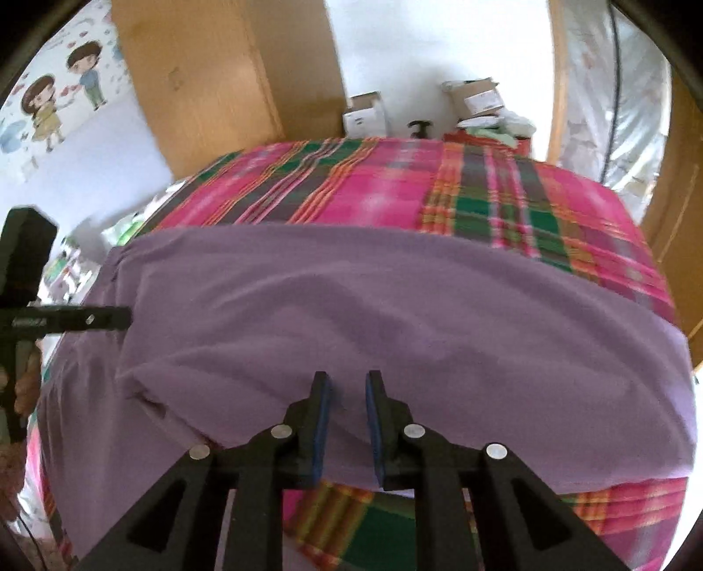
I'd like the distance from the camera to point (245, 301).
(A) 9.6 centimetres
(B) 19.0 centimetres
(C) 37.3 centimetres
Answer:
B
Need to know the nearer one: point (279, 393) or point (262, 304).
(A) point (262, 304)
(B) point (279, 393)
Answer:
B
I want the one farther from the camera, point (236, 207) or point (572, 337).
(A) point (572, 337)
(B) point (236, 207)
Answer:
B
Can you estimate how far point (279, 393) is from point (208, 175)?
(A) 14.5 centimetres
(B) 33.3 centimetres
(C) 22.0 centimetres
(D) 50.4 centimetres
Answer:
D
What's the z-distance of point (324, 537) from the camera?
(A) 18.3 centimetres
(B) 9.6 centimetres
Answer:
B
